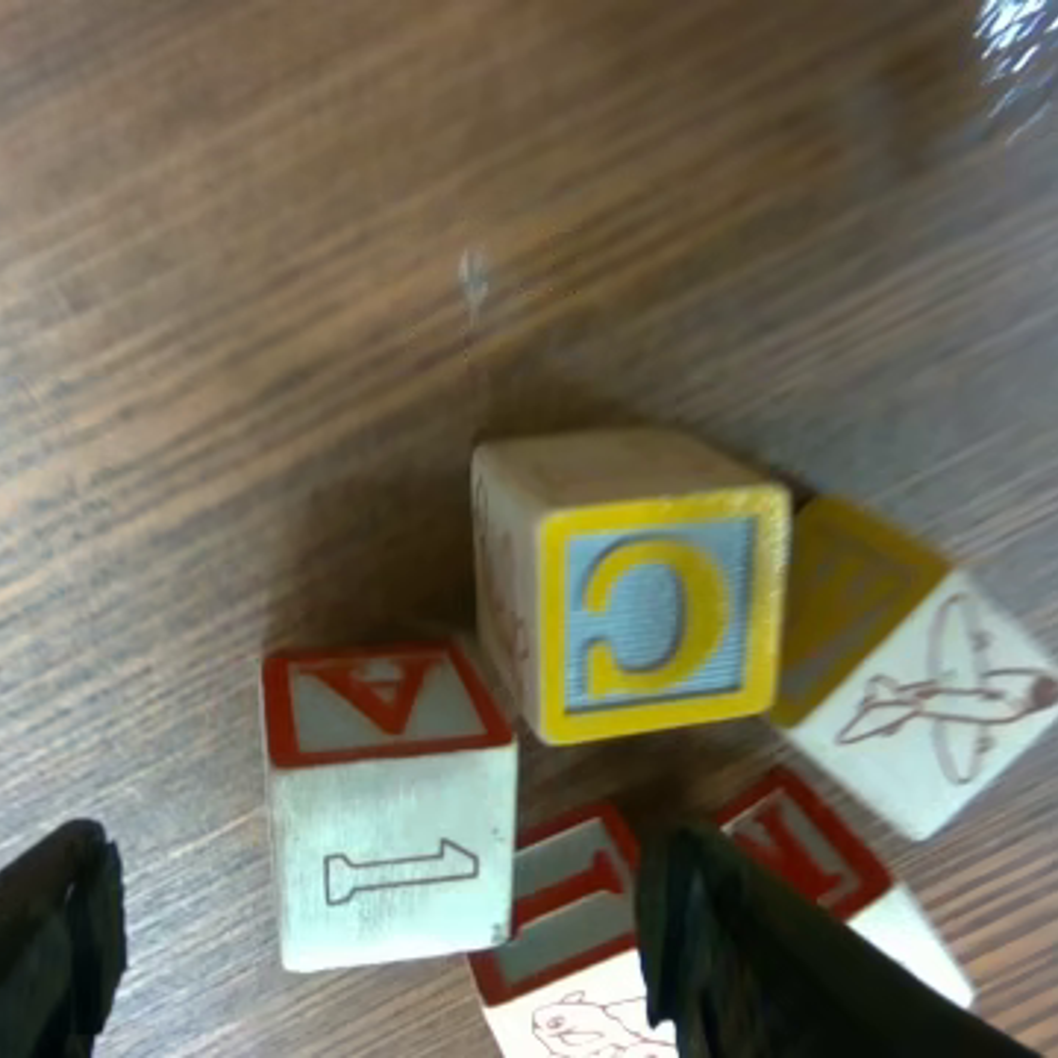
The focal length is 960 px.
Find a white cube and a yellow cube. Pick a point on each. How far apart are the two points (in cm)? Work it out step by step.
White cube: at (389, 747), depth ≈ 11.0 cm
Yellow cube: at (633, 527), depth ≈ 10.3 cm
Offset across the image ≈ 3.7 cm
Depth offset = 11.0 - 10.3 = 0.7 cm
Distance = sqrt(offset across the image^2 + depth offset^2) = sqrt(3.7^2 + 0.7^2) = 3.8 cm
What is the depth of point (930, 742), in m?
0.12
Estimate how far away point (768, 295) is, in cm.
12.8
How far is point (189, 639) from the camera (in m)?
0.13
